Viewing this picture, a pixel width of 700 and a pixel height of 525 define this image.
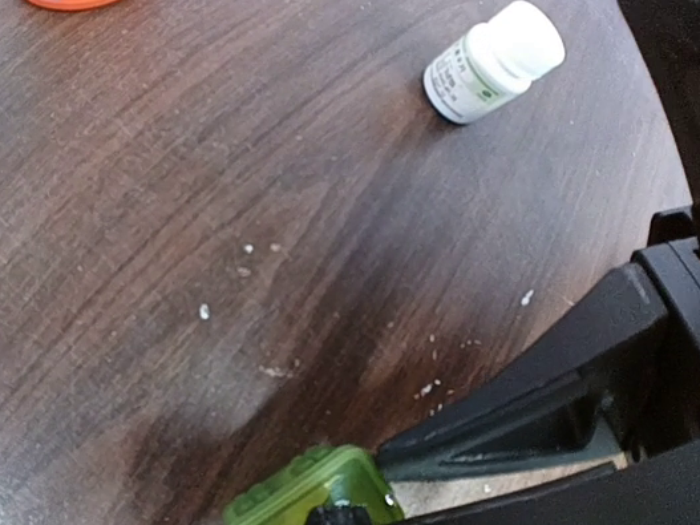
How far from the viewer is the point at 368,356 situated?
13.4 centimetres

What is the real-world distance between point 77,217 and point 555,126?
21.3 centimetres

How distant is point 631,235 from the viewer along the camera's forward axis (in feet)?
0.743

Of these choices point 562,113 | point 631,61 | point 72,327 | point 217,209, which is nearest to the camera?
point 72,327

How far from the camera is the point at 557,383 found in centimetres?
9.0

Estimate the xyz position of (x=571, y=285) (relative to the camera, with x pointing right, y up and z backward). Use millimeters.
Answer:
(102, -9, -188)

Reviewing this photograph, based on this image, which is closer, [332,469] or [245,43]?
[332,469]

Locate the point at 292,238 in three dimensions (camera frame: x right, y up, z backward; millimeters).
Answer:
(-17, 7, -130)

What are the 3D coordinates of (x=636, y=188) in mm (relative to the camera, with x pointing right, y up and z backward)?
(181, 50, -242)

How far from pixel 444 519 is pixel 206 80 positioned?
135 mm

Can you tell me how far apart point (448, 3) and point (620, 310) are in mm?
168

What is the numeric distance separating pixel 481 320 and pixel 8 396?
0.152 meters

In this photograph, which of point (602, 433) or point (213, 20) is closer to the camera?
point (602, 433)

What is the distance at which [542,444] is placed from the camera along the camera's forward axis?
0.114 m

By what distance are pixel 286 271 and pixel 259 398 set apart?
3.6cm

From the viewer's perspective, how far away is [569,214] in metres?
0.197

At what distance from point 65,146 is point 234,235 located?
2.17 inches

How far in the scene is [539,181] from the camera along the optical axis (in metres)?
0.190

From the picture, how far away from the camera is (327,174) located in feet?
0.456

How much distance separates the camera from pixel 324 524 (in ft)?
0.254

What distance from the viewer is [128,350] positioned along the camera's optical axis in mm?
103

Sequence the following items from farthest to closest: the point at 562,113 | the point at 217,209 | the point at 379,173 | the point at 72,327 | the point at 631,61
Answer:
the point at 631,61 > the point at 562,113 > the point at 379,173 > the point at 217,209 > the point at 72,327

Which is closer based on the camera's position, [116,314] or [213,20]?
[116,314]
